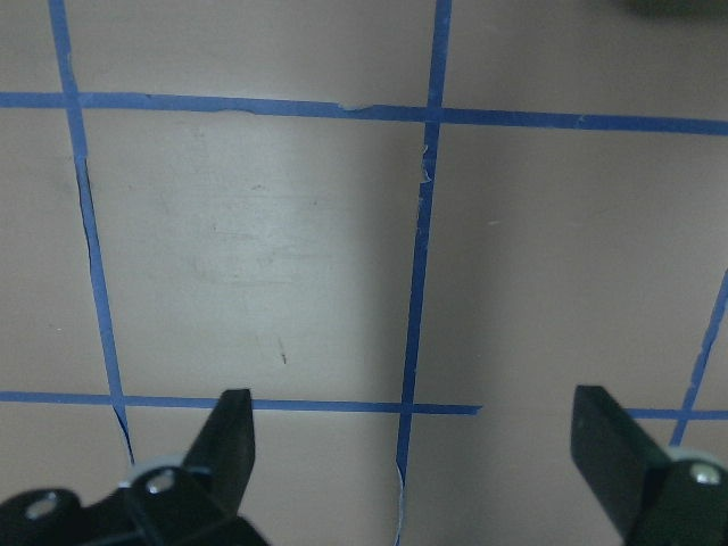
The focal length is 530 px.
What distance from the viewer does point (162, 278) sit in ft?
1.299

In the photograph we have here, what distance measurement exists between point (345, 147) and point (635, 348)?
0.281 meters

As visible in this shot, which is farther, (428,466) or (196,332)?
(428,466)

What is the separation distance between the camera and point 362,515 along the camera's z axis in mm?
492

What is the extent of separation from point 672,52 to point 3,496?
644 mm

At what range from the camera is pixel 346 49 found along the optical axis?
34.0 cm

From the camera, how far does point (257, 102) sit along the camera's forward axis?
35.0 cm

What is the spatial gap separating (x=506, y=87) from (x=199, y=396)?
13.12 inches

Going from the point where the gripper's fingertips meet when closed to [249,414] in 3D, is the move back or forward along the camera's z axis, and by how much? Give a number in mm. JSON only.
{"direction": "back", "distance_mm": 20}

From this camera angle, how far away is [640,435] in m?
0.115

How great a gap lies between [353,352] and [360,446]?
9.5 centimetres

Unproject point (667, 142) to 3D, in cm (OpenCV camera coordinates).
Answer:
(20.3, -8.9, 36.7)

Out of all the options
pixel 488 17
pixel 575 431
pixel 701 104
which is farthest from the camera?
pixel 701 104

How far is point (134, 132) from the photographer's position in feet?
1.168

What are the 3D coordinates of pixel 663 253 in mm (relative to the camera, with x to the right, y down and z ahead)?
(218, -14, 398)

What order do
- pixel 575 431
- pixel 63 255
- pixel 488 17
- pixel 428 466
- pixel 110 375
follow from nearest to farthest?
pixel 575 431, pixel 488 17, pixel 63 255, pixel 110 375, pixel 428 466

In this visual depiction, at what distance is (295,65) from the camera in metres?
0.342

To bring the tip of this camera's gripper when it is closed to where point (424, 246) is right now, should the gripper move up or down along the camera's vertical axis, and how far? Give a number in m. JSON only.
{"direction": "up", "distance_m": 0.057}

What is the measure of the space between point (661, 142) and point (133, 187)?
36.7 cm

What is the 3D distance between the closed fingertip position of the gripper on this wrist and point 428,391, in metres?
0.290

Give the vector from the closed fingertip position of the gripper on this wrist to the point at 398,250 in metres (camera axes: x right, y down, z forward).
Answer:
(0.007, -0.054, 0.233)

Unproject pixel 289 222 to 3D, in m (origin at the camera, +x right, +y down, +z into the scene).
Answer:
(-0.060, -0.035, 0.381)

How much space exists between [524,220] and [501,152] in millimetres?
53

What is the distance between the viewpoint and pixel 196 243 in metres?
0.386

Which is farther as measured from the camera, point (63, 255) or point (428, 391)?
point (428, 391)

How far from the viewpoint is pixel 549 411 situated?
45.0 centimetres
